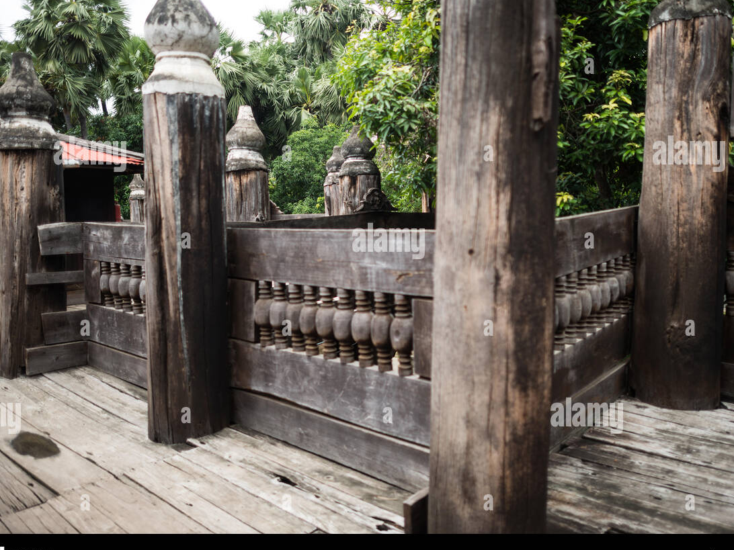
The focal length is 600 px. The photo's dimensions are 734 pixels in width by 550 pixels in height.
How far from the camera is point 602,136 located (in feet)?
21.1

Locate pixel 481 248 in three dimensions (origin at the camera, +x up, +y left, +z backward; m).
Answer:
(0.08, -0.34, -1.79)

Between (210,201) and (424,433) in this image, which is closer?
(424,433)

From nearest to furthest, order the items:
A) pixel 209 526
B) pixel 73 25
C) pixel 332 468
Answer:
pixel 209 526 → pixel 332 468 → pixel 73 25

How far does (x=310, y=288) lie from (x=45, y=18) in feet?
67.4

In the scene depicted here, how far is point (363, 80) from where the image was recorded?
7.63 meters

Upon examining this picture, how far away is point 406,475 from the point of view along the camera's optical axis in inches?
99.3

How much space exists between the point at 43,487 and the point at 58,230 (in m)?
2.37

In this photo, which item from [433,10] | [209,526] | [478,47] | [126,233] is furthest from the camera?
[433,10]

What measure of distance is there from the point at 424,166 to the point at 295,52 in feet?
68.0

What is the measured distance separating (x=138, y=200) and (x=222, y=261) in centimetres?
800

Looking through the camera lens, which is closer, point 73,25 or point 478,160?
point 478,160

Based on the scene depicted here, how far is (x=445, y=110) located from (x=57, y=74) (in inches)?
802

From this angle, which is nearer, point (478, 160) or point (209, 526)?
point (478, 160)

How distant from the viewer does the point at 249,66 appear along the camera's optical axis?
2385 centimetres

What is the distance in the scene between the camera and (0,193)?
442 cm

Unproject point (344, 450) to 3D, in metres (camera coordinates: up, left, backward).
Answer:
(-0.81, 0.10, -2.78)

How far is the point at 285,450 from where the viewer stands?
9.83 feet

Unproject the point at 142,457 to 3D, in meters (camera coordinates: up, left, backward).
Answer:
(-0.89, 1.09, -2.96)

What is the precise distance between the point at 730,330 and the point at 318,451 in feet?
8.33

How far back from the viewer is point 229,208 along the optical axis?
255 inches

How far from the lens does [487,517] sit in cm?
184

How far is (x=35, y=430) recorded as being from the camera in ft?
11.1
